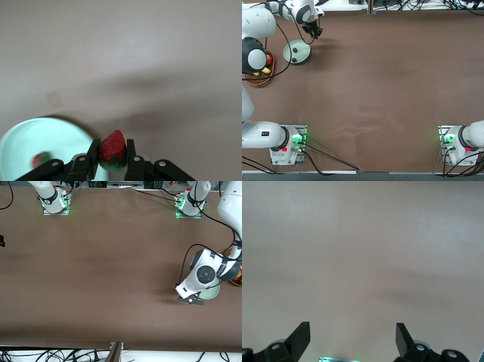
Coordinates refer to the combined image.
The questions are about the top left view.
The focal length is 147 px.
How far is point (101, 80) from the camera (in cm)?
24.1
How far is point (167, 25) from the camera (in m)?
0.216
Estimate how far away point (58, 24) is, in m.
0.234
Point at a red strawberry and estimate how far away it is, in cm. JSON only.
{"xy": [111, 149], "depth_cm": 13.6}
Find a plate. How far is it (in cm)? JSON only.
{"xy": [22, 140], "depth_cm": 26.9}
